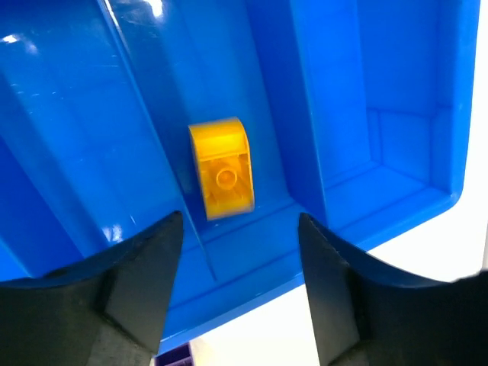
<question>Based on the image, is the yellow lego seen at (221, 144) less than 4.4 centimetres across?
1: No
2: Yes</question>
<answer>2</answer>
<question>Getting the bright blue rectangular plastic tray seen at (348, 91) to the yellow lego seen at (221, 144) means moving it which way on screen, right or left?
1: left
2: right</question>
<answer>1</answer>
